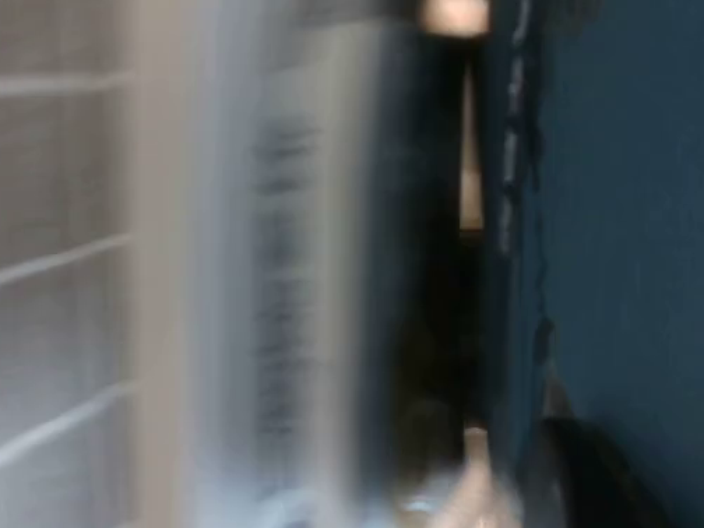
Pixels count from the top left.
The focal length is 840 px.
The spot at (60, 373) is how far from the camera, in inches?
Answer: 8.8
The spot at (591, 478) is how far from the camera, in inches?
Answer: 3.6
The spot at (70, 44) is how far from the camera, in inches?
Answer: 8.8
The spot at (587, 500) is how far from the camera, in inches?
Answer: 3.4
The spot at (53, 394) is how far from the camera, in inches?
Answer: 8.7
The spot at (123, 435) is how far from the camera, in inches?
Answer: 9.5
